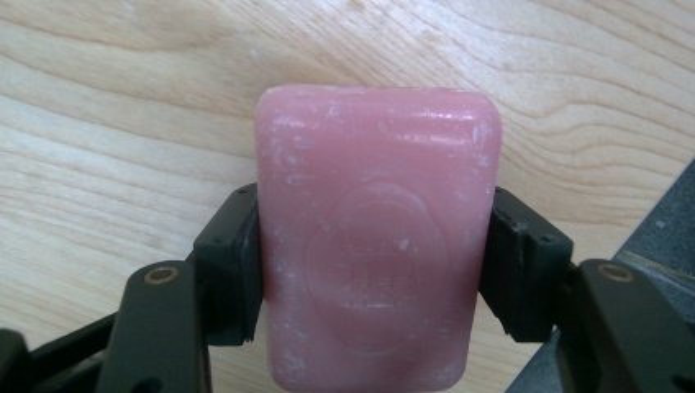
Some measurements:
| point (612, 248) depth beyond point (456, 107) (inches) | 2.2 |
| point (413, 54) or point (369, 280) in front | point (369, 280) |
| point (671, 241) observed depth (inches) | 36.2 |
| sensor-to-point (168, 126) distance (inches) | 4.0 |
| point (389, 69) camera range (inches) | 3.9 |
